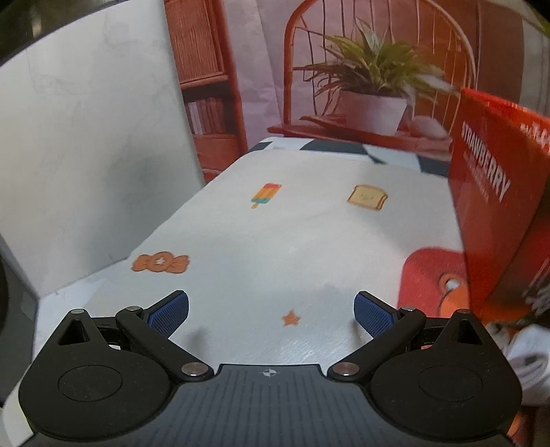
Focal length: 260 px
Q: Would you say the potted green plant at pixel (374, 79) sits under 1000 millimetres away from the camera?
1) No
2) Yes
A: 2) Yes
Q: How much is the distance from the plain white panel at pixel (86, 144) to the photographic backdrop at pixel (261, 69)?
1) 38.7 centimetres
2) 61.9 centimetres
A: 2) 61.9 centimetres
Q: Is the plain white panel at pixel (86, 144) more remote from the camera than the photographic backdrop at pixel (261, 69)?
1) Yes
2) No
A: 1) Yes
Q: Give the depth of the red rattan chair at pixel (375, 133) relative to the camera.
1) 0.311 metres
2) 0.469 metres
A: 2) 0.469 metres
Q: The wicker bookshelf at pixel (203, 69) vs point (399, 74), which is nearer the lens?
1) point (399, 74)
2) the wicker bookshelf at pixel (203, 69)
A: 1) point (399, 74)
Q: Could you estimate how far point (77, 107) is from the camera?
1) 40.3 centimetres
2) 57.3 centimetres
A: 2) 57.3 centimetres
